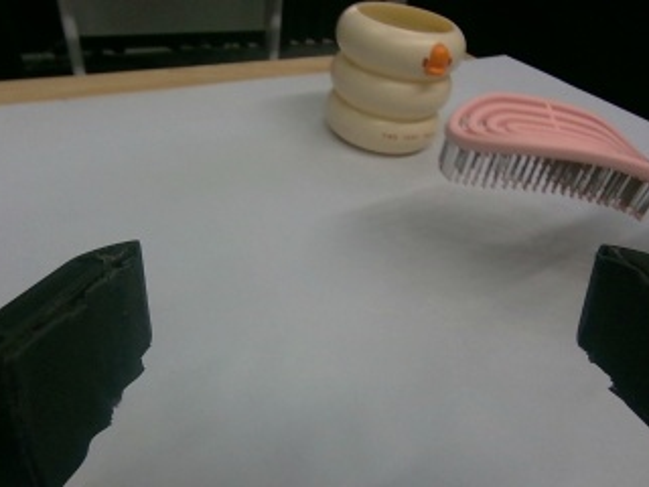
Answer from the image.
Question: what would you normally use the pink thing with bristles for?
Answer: brushing hair

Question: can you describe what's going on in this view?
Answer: a pale tabletop has a cream ringed cup-like container near the back and a pink hairbrush to its right, with the brush's bristles facing down. two dark gripper fingers poke in from the left and right edges. the background behind the table is mostly dark.

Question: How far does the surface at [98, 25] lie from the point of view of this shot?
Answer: Close to 59.8 inches.

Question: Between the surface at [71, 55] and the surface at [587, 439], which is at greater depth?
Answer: The surface at [71, 55] lies farther out.

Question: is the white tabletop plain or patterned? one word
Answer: plain

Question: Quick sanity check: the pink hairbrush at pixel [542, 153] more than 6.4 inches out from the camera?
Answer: yes

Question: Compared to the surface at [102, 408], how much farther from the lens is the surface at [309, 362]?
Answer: by 5.5 inches

